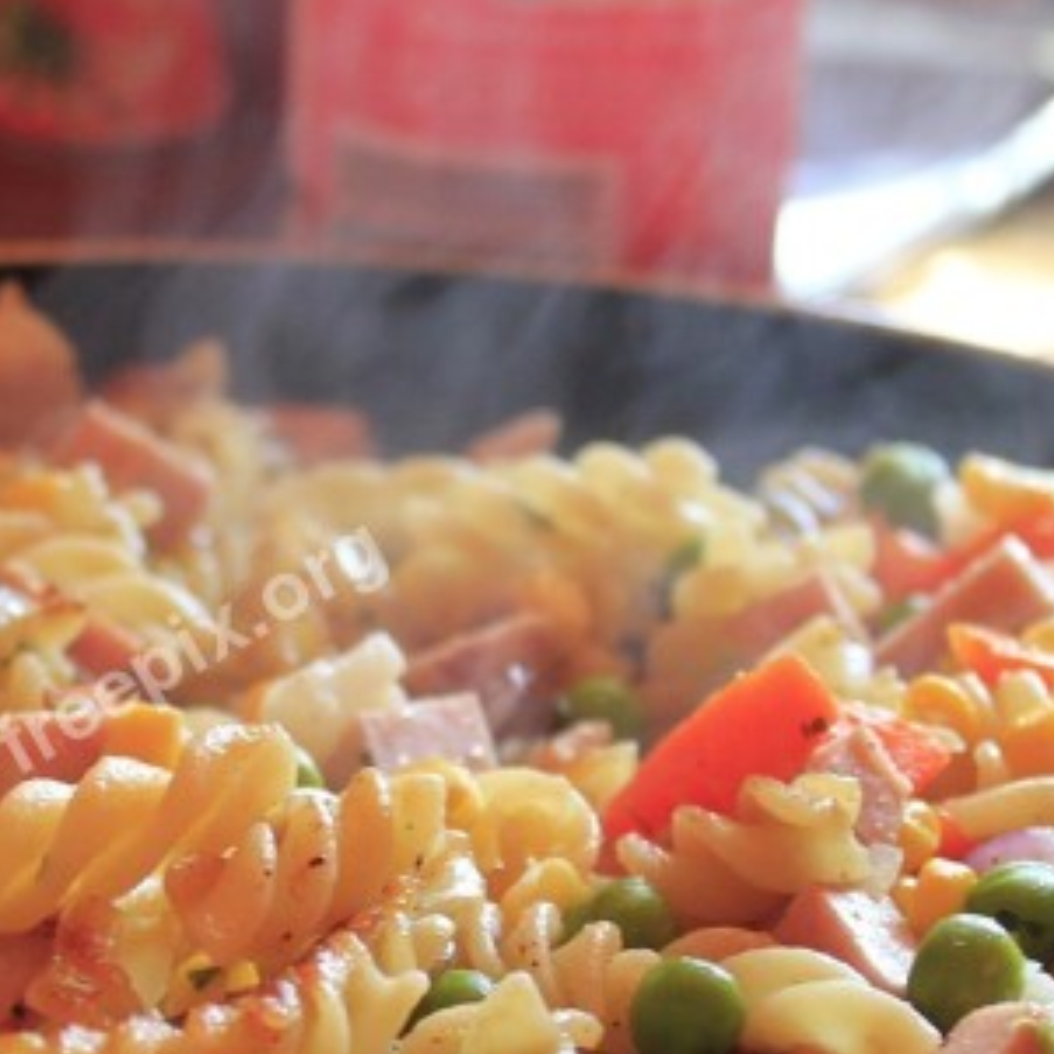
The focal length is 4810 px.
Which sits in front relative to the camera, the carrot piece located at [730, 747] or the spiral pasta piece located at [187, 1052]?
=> spiral pasta piece
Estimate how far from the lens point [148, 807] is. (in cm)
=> 45
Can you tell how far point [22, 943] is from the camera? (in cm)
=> 44
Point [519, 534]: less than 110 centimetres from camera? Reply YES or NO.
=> YES.
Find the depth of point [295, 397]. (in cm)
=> 65
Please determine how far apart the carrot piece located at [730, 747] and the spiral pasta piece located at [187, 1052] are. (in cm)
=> 9
